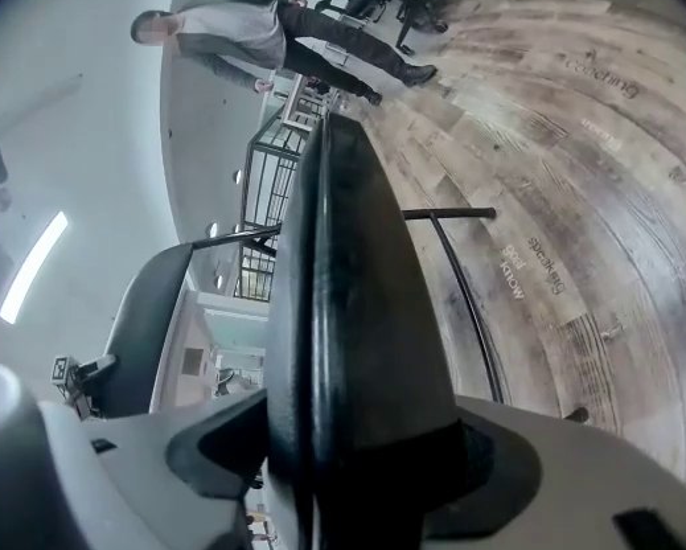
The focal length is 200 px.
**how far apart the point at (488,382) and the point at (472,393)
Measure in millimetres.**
45 mm

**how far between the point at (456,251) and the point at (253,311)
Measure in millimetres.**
784 mm

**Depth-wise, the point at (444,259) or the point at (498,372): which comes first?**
the point at (498,372)

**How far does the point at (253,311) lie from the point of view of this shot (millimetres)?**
801 mm

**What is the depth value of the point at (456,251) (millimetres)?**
487 mm

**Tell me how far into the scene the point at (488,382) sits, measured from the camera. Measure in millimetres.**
314 mm

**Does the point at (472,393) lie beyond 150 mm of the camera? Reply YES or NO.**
YES

